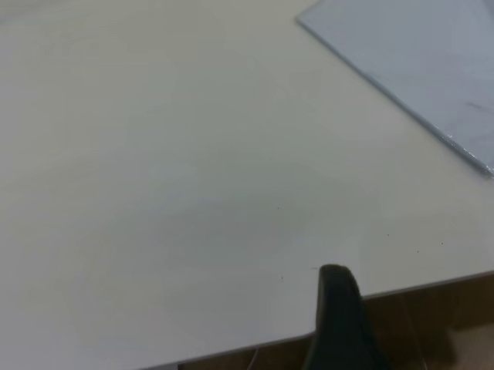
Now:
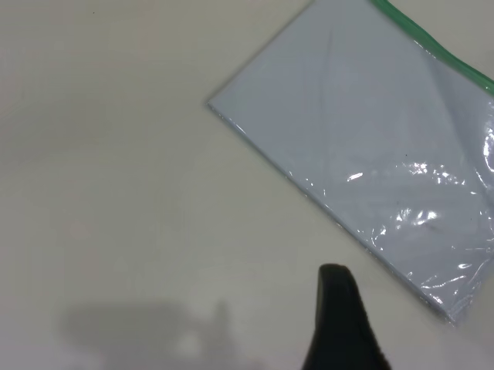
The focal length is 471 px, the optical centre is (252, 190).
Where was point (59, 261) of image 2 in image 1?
[181, 110]
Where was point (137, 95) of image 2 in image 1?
[247, 15]
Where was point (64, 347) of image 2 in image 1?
[178, 161]
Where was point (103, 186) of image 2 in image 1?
[216, 68]
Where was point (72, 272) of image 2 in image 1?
[189, 117]
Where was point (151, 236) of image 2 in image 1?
[245, 100]
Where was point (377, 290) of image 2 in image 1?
[425, 150]
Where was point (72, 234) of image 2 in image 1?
[192, 95]
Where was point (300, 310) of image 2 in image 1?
[355, 158]
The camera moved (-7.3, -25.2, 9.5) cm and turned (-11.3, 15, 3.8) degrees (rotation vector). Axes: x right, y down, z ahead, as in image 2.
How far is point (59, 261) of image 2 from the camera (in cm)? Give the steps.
Same point in image 1: (181, 110)
Lens distortion: small
With the camera's turn undone = (181, 110) rotated by (11.3, -15, -3.8) degrees = (28, 8)
Disparity in y = 8 - 261 = -253 px
Pixels from centre = 8 - 190 = -182 px
Depth = (focal length * move down - pixels from centre * move ahead) / disparity = (471 * (-25.2) - (-182) * 9.5) / (-253) = (-11869.2 - (-1729)) / (-253) = -10140.2 / (-253) = 40.1 cm
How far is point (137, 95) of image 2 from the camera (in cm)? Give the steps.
Same point in image 1: (247, 15)
Lens distortion: small
With the camera's turn undone = (247, 15) rotated by (11.3, -15, -3.8) degrees = (96, -107)
Disparity in y = -107 - 95 = -202 px
Pixels from centre = -107 - 190 = -297 px
Depth = (focal length * move down - pixels from centre * move ahead) / disparity = (471 * (-25.2) - (-297) * 9.5) / (-202) = (-11869.2 - (-2821.5)) / (-202) = -9047.7 / (-202) = 44.8 cm
